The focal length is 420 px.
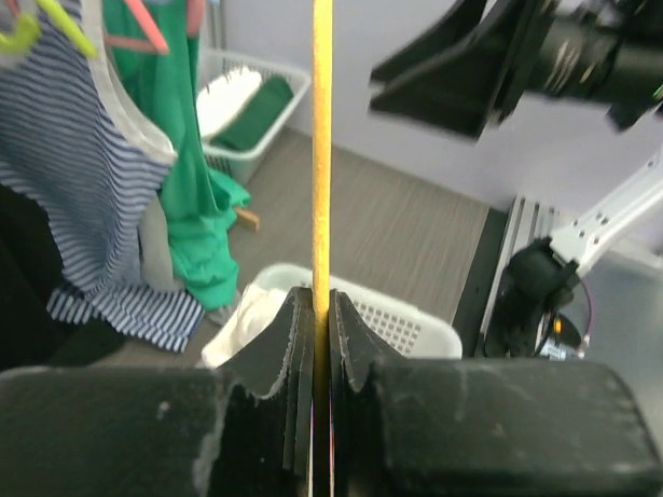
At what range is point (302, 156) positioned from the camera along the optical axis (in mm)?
887

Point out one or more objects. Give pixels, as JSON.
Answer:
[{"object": "yellow hanger", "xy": [322, 148]}]

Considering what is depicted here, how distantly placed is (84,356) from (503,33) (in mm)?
558

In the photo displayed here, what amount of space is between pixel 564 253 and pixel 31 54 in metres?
0.600

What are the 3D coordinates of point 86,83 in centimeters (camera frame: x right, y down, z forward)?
(-18.6, -12.5, 31.6)

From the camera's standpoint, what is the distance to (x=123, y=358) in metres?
0.548

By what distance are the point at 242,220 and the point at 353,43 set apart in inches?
16.29

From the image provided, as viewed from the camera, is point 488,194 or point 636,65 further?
point 488,194

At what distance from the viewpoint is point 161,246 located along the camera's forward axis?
0.495m

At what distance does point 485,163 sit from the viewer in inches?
33.62

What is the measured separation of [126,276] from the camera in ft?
1.607

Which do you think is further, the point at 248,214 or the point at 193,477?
the point at 248,214

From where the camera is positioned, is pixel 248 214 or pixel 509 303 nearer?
pixel 509 303

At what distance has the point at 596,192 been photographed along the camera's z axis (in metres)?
0.803

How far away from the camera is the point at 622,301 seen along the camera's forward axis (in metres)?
0.726

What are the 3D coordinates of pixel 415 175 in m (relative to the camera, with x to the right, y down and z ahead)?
(0.178, -0.156, 0.899)

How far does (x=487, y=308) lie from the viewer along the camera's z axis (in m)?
0.680

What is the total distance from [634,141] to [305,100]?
629mm
